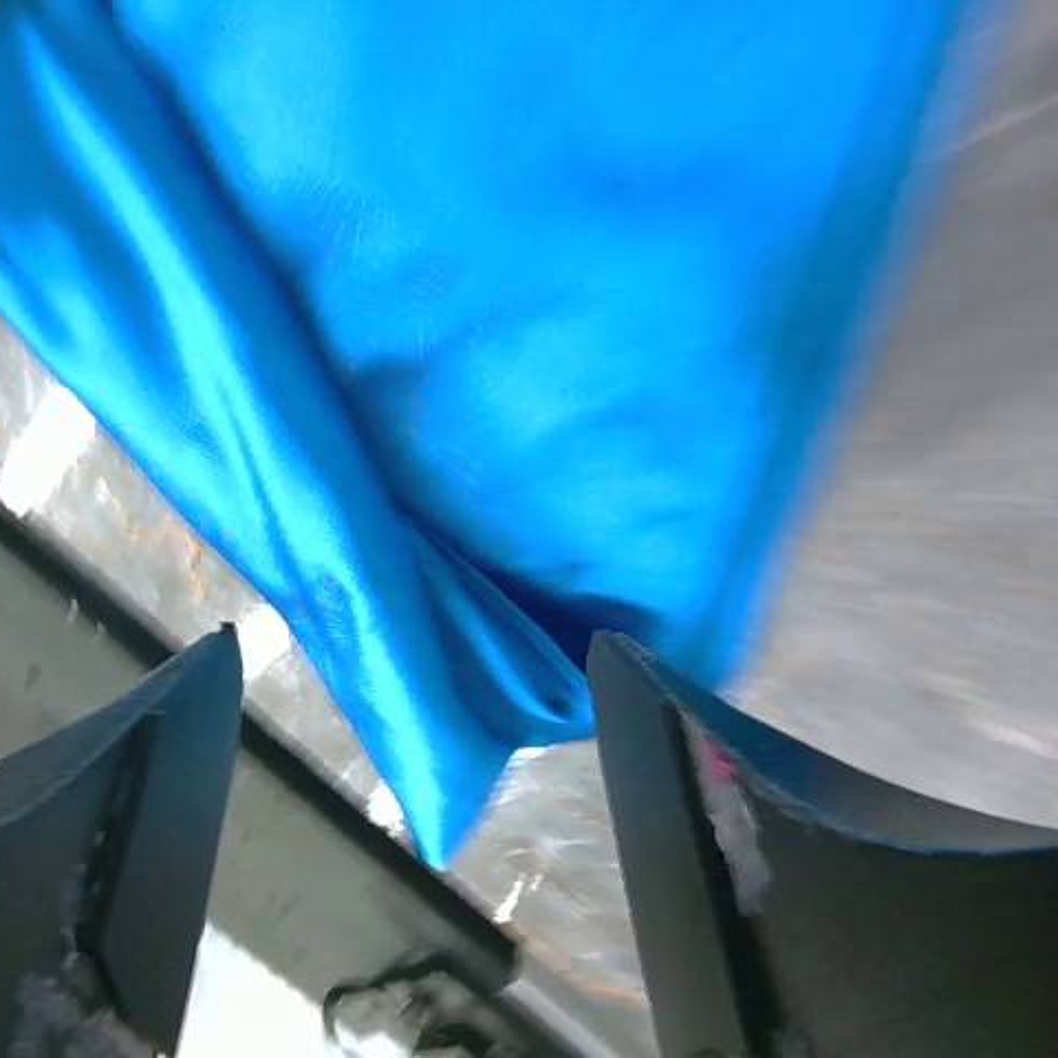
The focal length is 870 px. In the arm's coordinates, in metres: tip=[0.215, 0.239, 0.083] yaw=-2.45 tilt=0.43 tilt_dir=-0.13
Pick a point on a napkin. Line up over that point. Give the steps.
Napkin: pixel (452, 331)
Spot straight below the gripper: (503, 469)
Gap right in the picture ~ -0.012 m
Gap up in the picture ~ 0.034 m
Picture right, in the arm's axes = (cos(yaw), sin(yaw)) = (cos(-2.45), sin(-2.45)) = (-0.770, -0.638)
Picture up, in the arm's axes = (-sin(yaw), cos(yaw)) = (0.638, -0.770)
Move = gap right * picture right + gap up * picture up = -0.012 * (-0.770, -0.638) + 0.034 * (0.638, -0.770) = (0.031, -0.019) m
Goal = tip + move = (0.215, 0.239) + (0.031, -0.019) = (0.246, 0.220) m
Distance to move = sqrt(0.031**2 + (-0.019)**2) = 0.036 m
Lined up before moving (within 0.02 m)? 0.036 >= 0.02, so no
